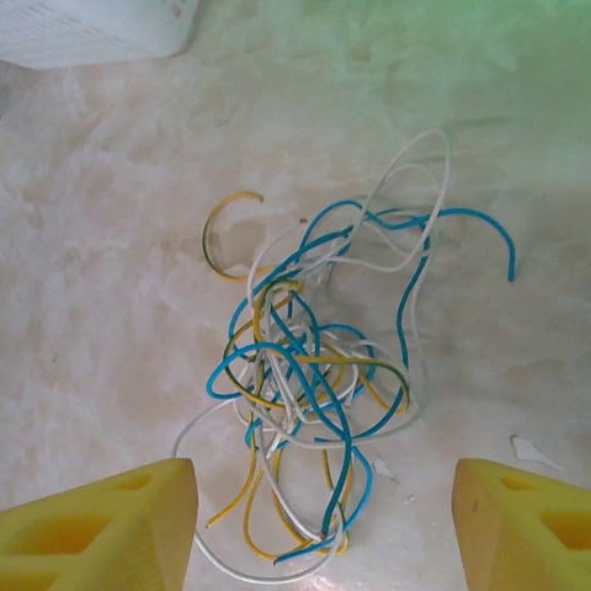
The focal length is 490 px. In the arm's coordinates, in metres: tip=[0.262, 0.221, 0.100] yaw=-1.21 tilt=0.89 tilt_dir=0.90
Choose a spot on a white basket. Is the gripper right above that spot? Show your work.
White basket: at (31, 33)
Where the gripper would land: (462, 464)
Offset right in the image ≈ -0.212 m
Offset up in the image ≈ 0.236 m
Image right, in the arm's axes = (cos(yaw), sin(yaw)) = (cos(-1.21), sin(-1.21)) = (0.353, -0.936)
Image up, in the arm's axes = (-sin(yaw), cos(yaw)) = (0.936, 0.353)
Move = offset right · image right + offset up · image up = -0.212 · (0.353, -0.936) + 0.236 · (0.936, 0.353) = (0.146, 0.282) m
Goal = tip + move = (0.262, 0.221) + (0.146, 0.282) = (0.408, 0.503) m
Length of the move = √(0.146² + 0.282²) = 0.318 m
Lined up (within 0.02 m)? 0.318 ≥ 0.02, so no
